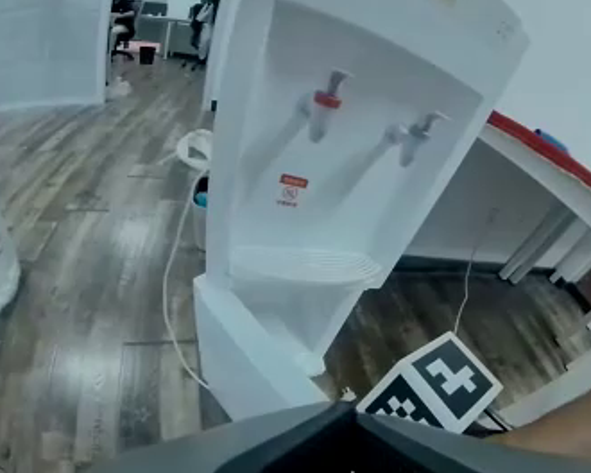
Question: Estimate the distance that separates pixel (344,335) and pixel (183,169). Measure in millimetres. A rough figure will do. Number only.
Answer: 1187

Question: Check: pixel (366,208) nearer than 500 millimetres to camera? Yes or no?
Answer: Yes.

Question: How far does pixel (303,158) sit from pixel (156,323)? Measure in millimetres. A rough figure will do. Number only.
Answer: 664

